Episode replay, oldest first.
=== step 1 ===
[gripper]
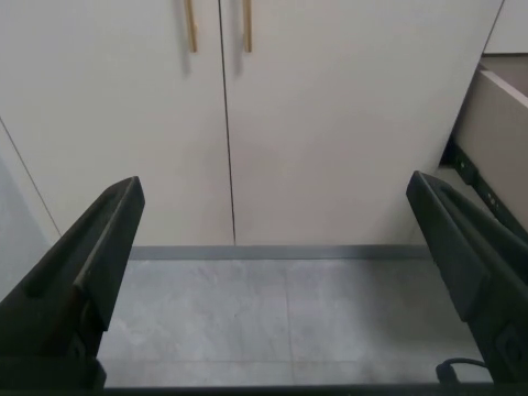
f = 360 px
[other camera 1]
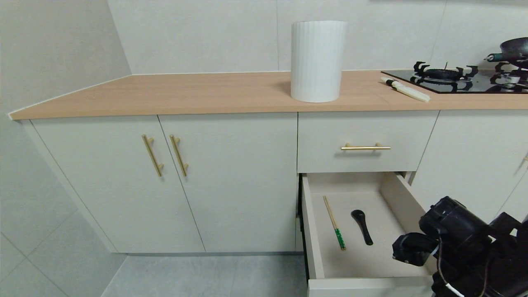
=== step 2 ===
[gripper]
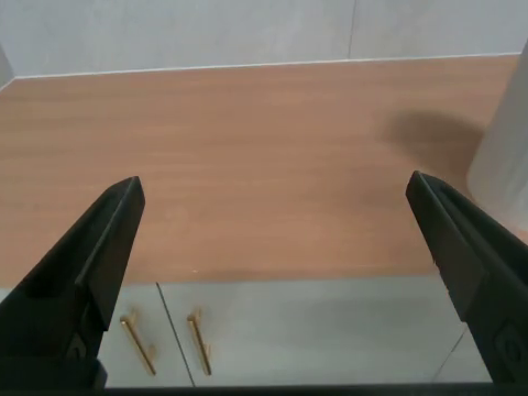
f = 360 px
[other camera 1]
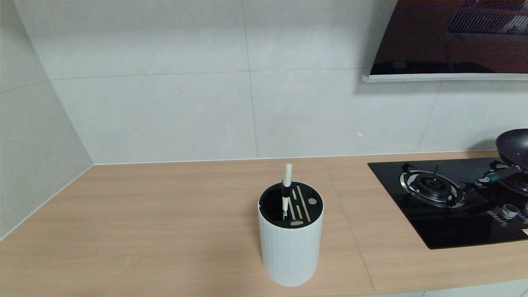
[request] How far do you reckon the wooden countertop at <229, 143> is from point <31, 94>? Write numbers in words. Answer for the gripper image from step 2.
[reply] forty-nine centimetres
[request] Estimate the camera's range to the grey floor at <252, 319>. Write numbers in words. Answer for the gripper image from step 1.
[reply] eighty-four centimetres
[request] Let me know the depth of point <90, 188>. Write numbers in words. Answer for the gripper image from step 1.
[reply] seventy-two centimetres
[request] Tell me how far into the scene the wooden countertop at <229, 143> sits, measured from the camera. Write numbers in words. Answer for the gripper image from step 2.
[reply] fifty-six centimetres
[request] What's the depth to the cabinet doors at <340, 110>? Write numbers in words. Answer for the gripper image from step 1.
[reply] sixty-three centimetres
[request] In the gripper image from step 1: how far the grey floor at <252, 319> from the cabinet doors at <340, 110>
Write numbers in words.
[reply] fifty-two centimetres
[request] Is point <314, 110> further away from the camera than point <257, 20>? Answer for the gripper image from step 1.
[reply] yes
